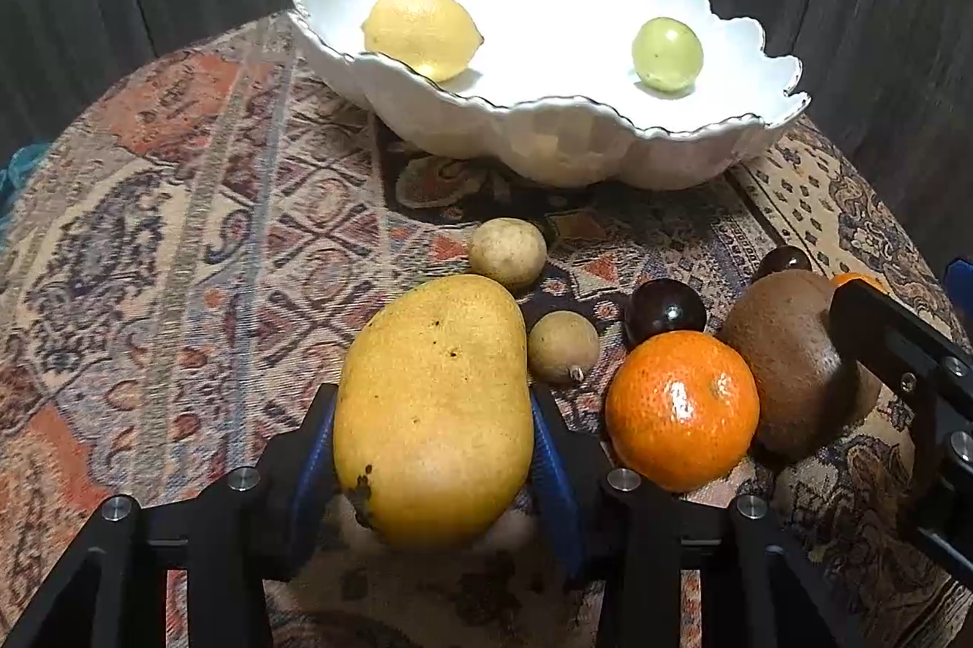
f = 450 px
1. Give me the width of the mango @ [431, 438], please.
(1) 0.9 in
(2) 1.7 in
(2)
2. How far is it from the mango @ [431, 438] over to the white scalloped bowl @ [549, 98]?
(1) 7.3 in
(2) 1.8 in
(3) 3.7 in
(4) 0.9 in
(3)
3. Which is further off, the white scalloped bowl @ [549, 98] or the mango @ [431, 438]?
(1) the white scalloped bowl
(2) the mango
(1)
